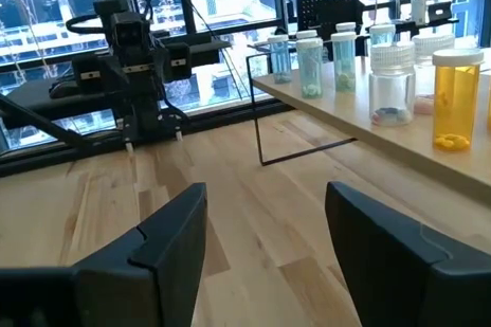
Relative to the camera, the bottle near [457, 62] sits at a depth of 201 mm.
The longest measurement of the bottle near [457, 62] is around 63 mm.
